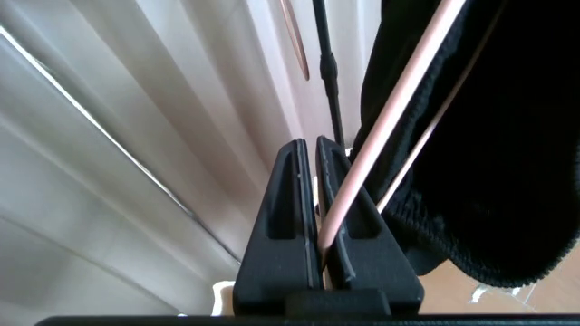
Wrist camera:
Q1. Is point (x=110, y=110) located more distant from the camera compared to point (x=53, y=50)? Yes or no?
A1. Yes.

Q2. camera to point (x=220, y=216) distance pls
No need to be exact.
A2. ~37 inches.

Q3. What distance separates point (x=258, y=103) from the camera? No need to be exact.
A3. ~31 inches.

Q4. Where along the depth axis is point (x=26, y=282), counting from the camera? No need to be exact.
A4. ~24 inches.

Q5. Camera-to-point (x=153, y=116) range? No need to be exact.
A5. ~25 inches.

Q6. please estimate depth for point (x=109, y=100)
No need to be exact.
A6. ~22 inches.

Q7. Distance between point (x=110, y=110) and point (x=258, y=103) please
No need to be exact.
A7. ~14 inches.

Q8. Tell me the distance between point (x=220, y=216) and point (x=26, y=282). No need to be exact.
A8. ~19 inches.

